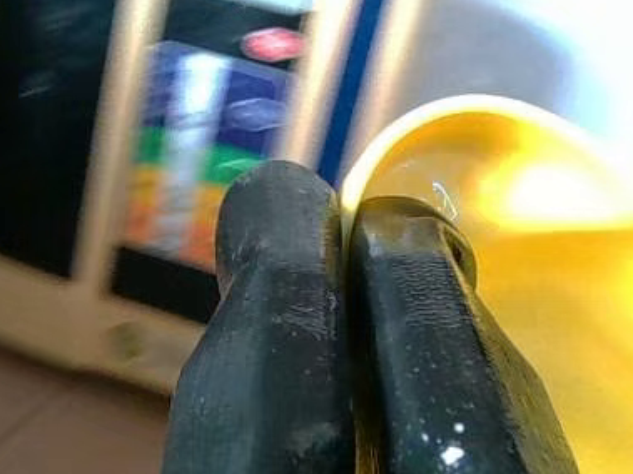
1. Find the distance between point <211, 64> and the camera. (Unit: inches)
Roughly 12.2 in
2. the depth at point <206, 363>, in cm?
Roughly 6.3 cm
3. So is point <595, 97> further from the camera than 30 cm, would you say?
Yes
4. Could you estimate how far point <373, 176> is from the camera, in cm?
Roughly 10.0 cm
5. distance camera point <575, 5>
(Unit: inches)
Roughly 17.4 in
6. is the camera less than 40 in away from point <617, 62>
Yes
